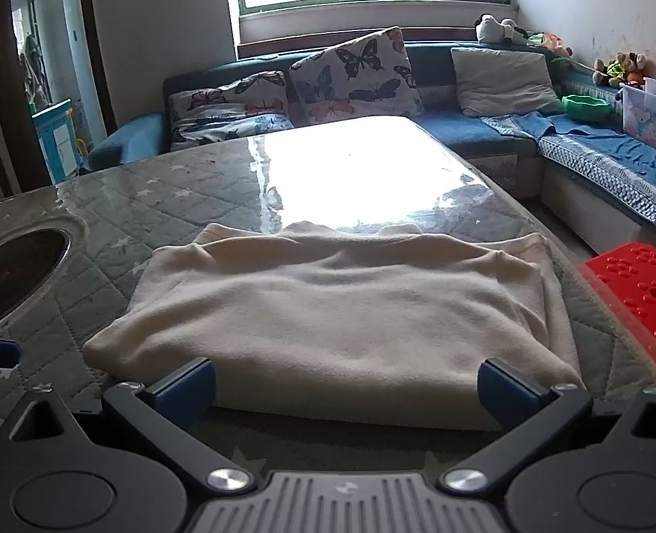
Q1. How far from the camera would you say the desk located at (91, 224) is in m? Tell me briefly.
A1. Roughly 0.45 metres.

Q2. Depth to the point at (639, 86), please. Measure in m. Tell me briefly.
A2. Close to 1.36 metres.

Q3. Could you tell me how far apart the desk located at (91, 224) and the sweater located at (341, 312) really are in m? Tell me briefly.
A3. 0.39 metres

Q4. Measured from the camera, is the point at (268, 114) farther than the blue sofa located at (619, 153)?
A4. yes

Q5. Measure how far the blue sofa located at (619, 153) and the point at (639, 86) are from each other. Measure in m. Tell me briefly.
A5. Best guess: 0.52 metres.

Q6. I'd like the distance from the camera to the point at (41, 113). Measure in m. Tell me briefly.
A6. Roughly 2.56 metres from the viewpoint.

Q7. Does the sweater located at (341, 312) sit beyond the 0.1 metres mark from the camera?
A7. yes

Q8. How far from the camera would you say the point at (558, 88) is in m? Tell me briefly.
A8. Roughly 1.95 metres.

